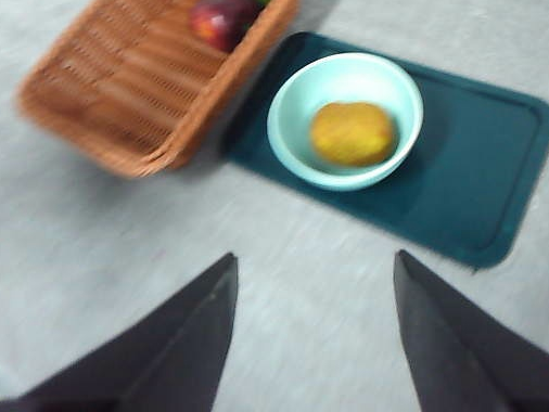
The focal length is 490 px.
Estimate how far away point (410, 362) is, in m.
0.107
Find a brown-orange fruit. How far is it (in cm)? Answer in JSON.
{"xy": [352, 131], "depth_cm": 39.6}
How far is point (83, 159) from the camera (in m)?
0.494
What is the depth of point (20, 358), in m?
0.409
